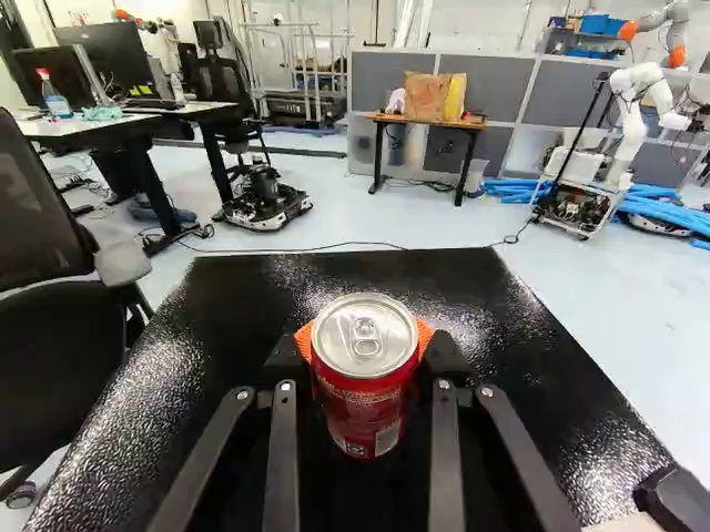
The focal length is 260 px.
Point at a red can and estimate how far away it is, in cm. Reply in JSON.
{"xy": [363, 335], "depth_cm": 13.3}
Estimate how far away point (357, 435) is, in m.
0.153
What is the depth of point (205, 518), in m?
0.084
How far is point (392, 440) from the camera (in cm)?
16.9
